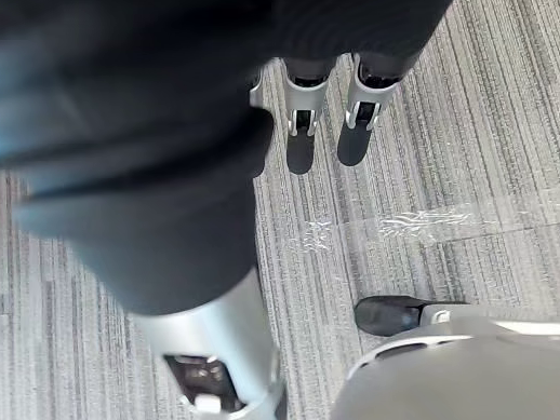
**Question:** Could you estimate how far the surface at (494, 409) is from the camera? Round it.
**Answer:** approx. 14 centimeters

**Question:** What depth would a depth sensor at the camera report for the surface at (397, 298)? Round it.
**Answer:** approx. 54 centimeters

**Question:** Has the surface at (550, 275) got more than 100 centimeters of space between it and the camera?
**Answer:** no

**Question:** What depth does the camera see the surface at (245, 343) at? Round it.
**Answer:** approx. 7 centimeters

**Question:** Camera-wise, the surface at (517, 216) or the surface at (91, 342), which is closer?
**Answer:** the surface at (517, 216)

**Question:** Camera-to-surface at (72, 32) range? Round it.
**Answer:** approx. 4 centimeters

